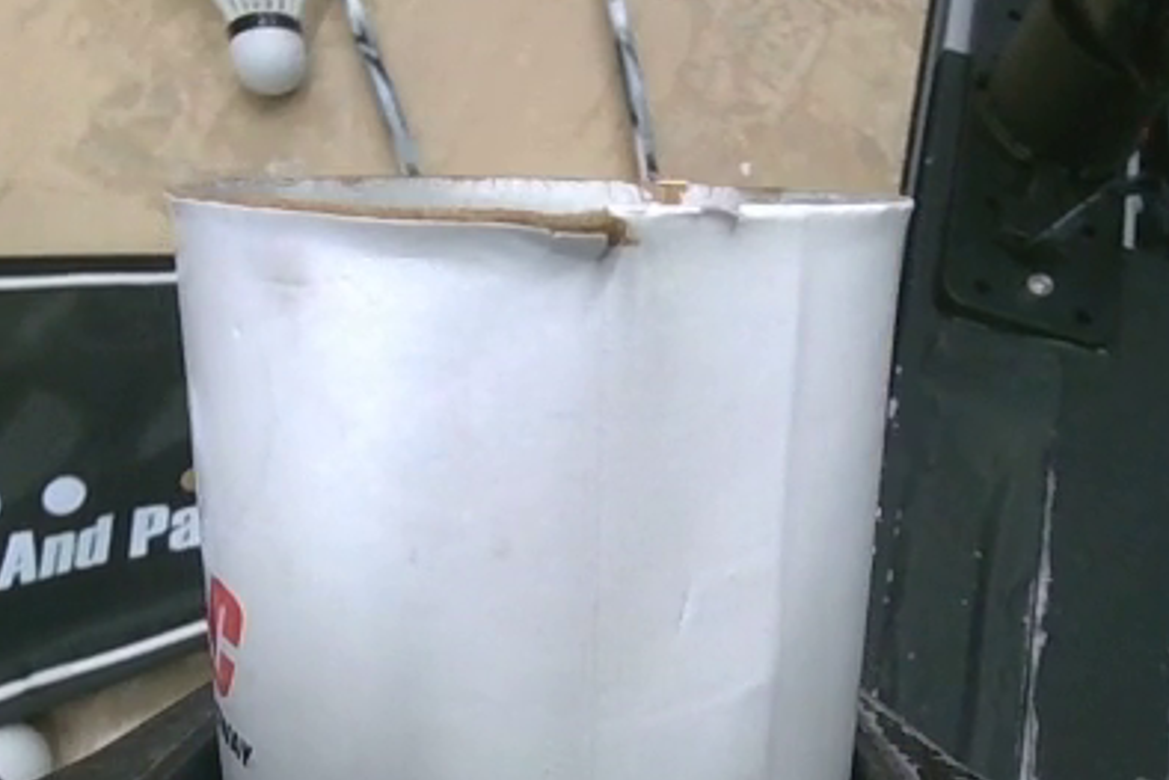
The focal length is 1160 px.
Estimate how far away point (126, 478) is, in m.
0.339
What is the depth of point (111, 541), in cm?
32.8
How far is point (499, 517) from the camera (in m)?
0.078
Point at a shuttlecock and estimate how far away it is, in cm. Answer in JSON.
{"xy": [1, 760], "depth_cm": 30.4}
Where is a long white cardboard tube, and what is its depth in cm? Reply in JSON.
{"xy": [541, 437], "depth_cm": 7.6}
